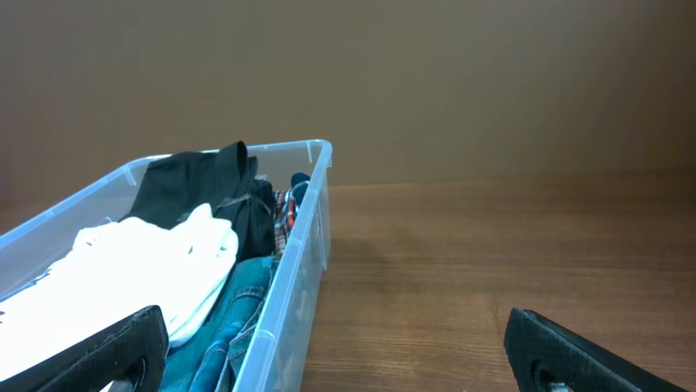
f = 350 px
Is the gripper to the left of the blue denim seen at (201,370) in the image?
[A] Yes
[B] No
[B]
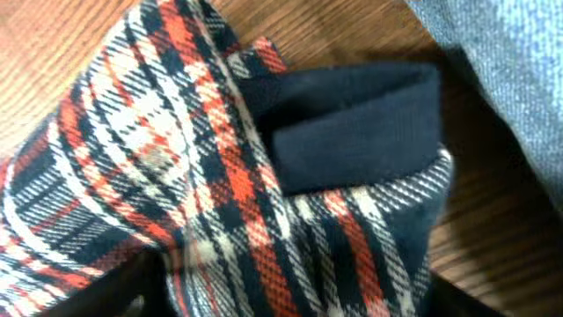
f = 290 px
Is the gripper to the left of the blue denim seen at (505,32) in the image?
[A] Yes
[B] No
[A]
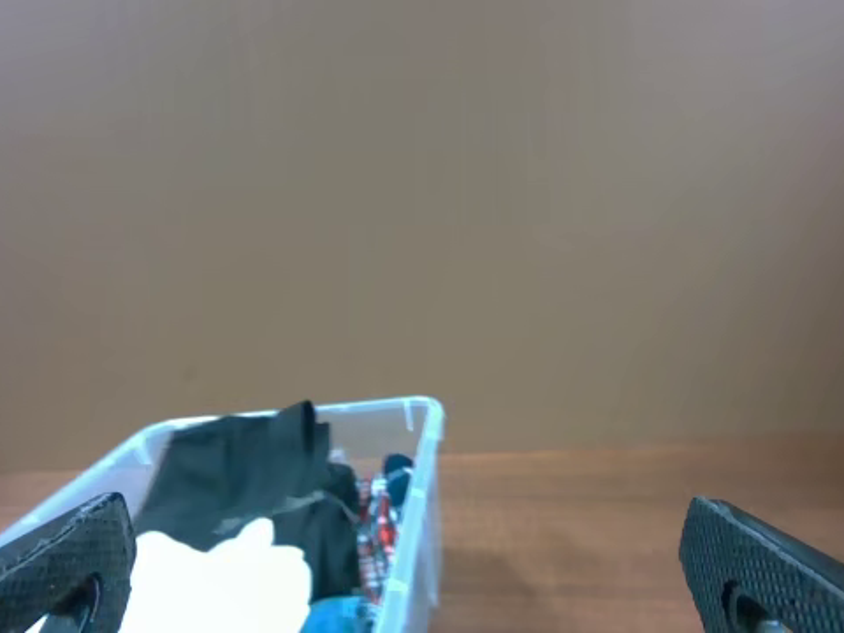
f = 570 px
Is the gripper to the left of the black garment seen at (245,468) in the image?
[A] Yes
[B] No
[B]
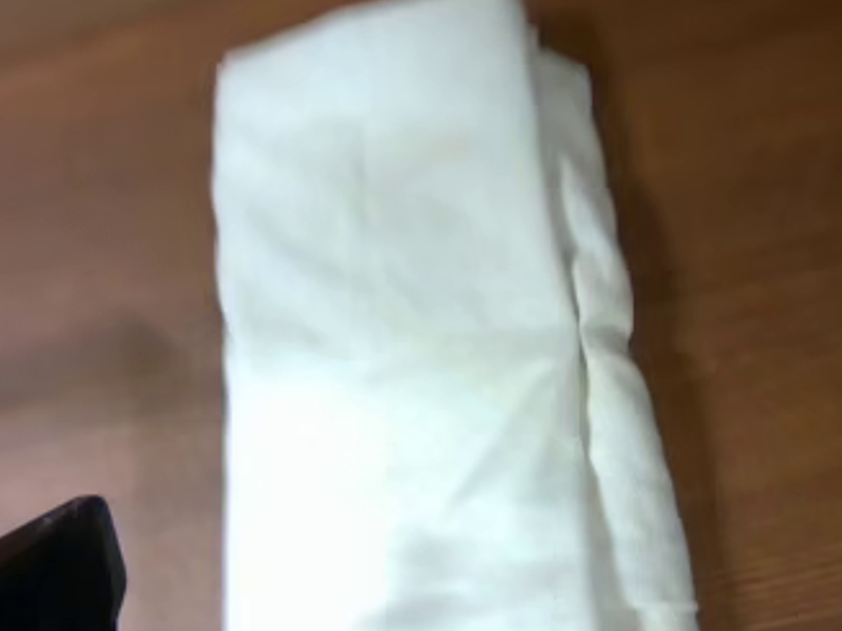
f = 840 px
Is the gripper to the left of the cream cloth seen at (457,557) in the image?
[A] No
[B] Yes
[A]
